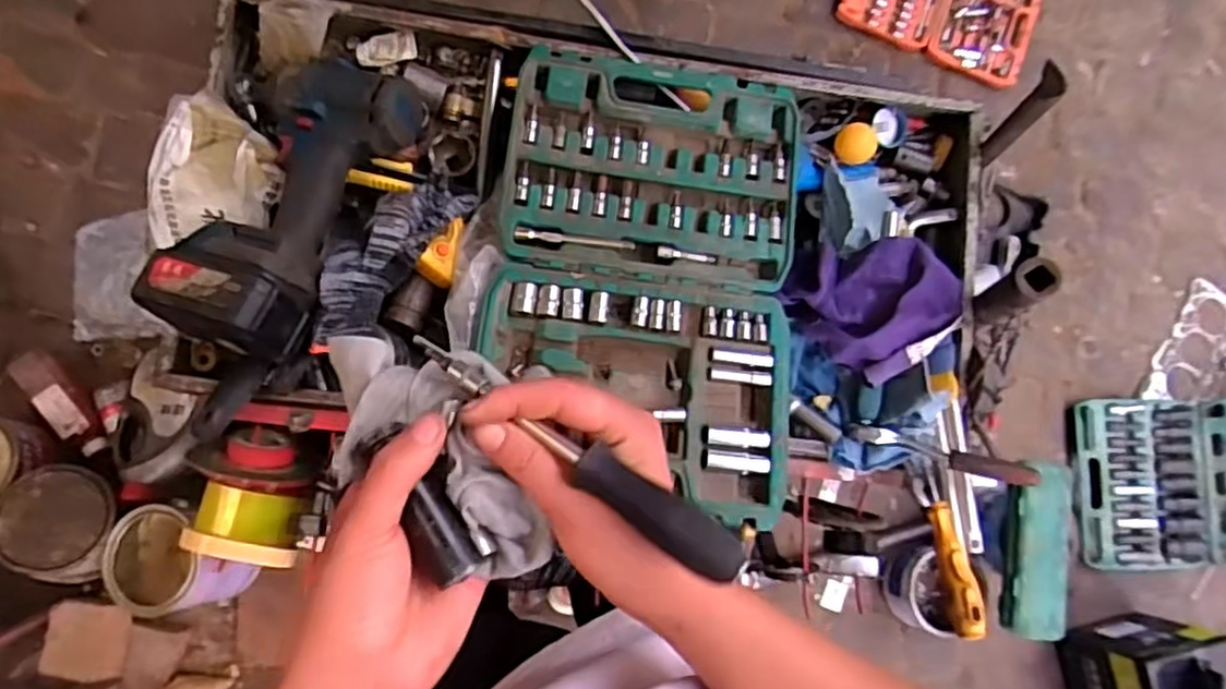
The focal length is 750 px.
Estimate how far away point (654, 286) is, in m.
0.601
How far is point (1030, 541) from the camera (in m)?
1.202
